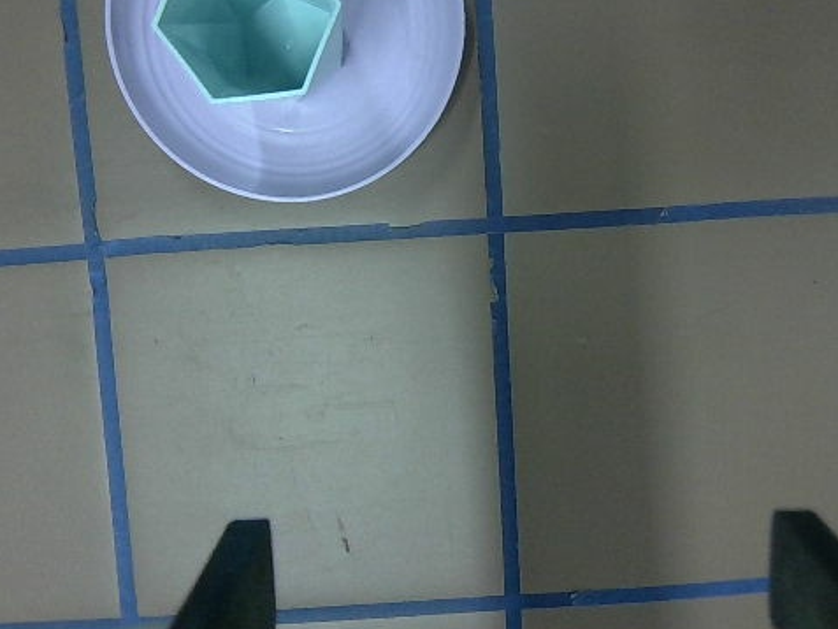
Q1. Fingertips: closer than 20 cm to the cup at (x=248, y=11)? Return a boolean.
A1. False

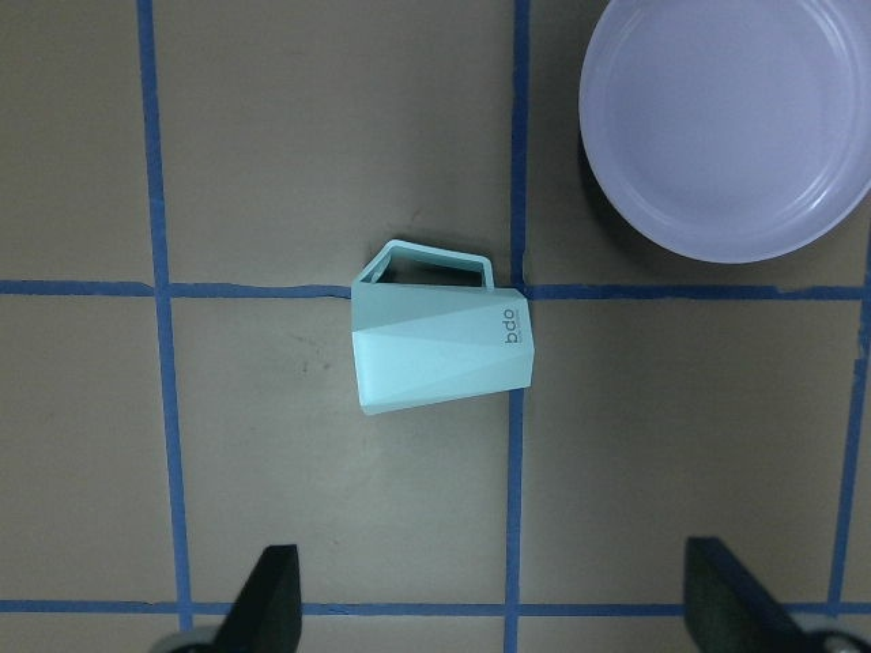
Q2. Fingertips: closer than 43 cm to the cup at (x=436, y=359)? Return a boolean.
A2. True

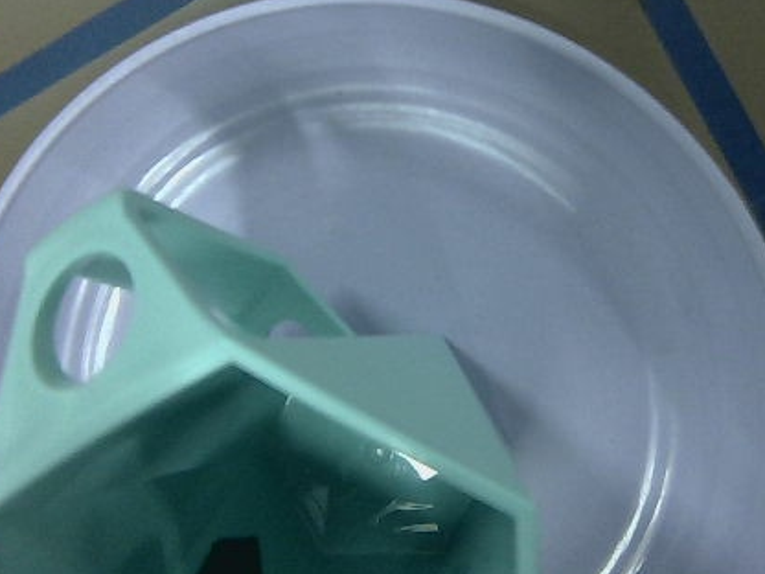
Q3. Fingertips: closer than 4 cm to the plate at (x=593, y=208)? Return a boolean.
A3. False

